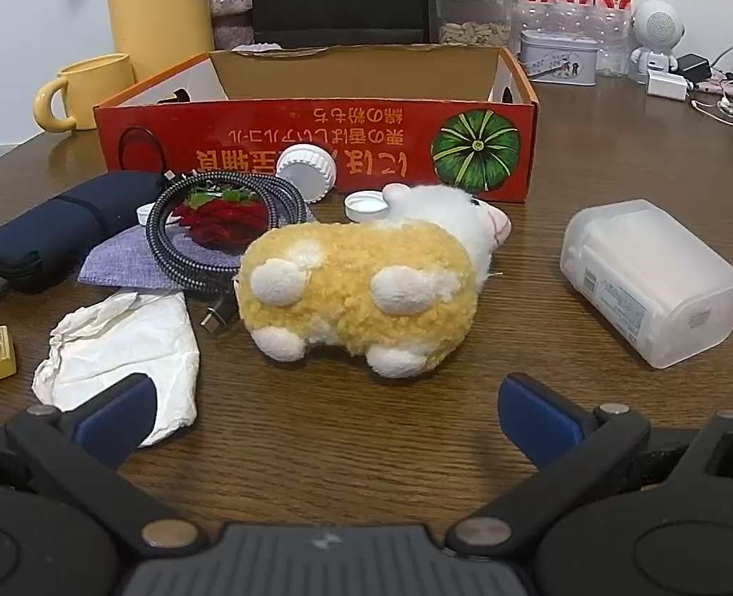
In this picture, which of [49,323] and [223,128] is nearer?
[49,323]

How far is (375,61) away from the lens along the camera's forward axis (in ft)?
1.70

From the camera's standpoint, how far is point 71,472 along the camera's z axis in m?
0.07

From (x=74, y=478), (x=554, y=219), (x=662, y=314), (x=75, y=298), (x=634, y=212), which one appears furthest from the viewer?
(x=554, y=219)

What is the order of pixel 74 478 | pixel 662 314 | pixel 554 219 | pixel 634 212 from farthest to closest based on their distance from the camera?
1. pixel 554 219
2. pixel 634 212
3. pixel 662 314
4. pixel 74 478

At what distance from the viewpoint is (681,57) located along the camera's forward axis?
68.3cm

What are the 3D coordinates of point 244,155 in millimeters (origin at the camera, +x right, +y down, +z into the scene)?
(-87, -101, 366)

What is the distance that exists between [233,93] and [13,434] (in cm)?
56.4

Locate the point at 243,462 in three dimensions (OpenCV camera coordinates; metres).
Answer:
(-0.045, 0.063, 0.192)

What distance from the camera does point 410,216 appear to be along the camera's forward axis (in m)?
0.25

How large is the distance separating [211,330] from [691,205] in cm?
35.0

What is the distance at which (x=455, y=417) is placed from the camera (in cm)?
20.7

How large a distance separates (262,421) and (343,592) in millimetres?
165

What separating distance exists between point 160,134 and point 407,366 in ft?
0.90

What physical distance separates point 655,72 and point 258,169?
59.4 cm

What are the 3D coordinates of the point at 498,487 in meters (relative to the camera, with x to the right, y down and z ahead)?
(0.047, 0.068, 0.179)

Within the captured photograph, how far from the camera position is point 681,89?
59.5 cm

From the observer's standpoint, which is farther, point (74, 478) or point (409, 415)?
point (409, 415)

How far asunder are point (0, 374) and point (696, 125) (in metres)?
0.68

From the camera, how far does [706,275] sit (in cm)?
20.6

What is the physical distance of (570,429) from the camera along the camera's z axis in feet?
0.34

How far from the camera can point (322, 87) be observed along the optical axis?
1.800 feet

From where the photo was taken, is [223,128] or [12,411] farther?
[223,128]
